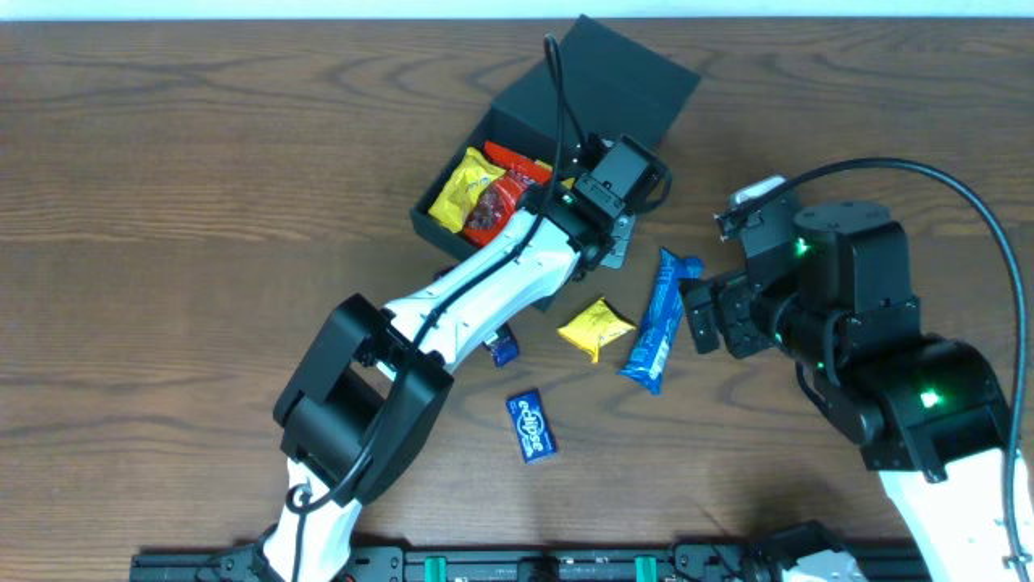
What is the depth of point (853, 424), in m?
0.436
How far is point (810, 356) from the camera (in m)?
0.507
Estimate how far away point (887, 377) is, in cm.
42.7
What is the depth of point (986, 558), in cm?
40.3
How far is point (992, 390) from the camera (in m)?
0.421
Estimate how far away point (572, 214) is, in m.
0.619
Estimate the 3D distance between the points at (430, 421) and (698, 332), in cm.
23.9
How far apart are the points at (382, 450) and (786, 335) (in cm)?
30.1
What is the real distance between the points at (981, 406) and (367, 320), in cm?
37.1
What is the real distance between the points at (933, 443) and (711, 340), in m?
0.223
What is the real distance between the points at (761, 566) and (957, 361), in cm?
34.9
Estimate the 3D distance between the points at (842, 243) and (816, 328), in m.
0.078
